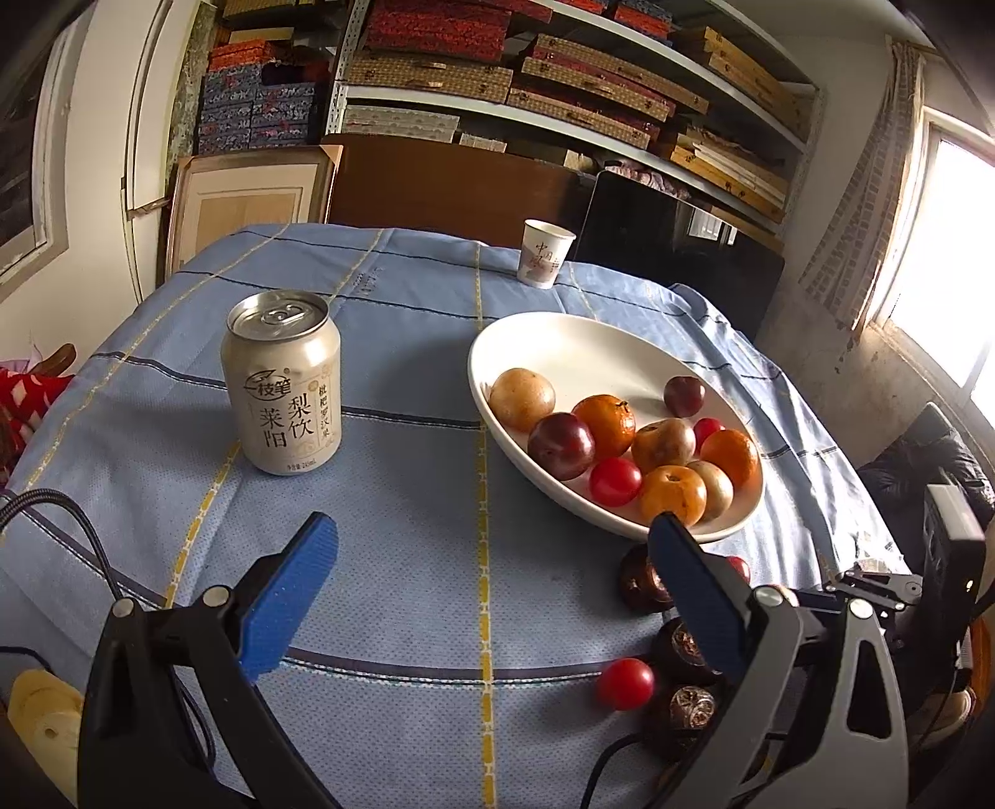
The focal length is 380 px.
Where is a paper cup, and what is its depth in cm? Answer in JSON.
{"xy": [547, 243], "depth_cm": 46.8}
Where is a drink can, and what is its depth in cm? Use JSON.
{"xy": [281, 343], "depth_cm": 15.0}
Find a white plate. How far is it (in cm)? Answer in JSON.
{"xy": [585, 358], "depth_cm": 36.5}
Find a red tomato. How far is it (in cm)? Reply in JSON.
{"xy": [616, 478], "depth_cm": 21.2}
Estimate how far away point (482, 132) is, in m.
1.120
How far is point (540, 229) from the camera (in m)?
0.458
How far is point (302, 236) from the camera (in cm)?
48.6
